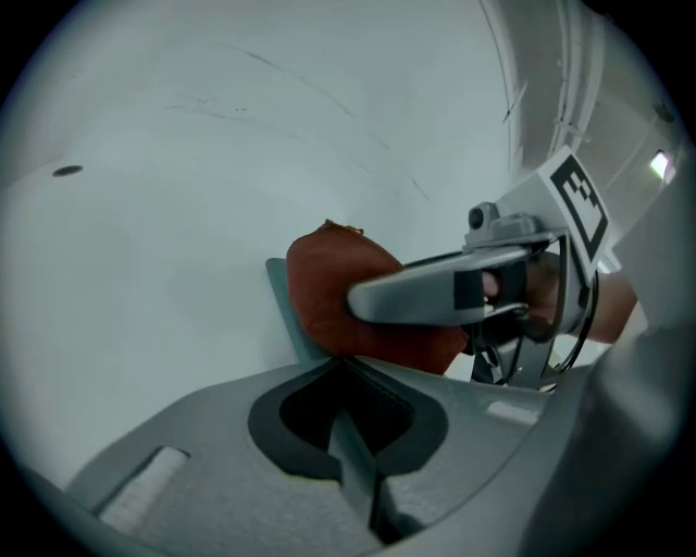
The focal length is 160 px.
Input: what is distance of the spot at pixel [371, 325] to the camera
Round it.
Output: ~4 in
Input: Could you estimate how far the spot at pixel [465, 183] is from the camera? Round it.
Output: ~36 in
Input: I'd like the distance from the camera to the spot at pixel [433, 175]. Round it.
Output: ~28 in
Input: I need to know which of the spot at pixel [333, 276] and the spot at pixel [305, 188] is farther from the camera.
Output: the spot at pixel [305, 188]
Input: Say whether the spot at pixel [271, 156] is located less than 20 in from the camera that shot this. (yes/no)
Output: yes
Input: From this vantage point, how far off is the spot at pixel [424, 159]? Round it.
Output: ~24 in
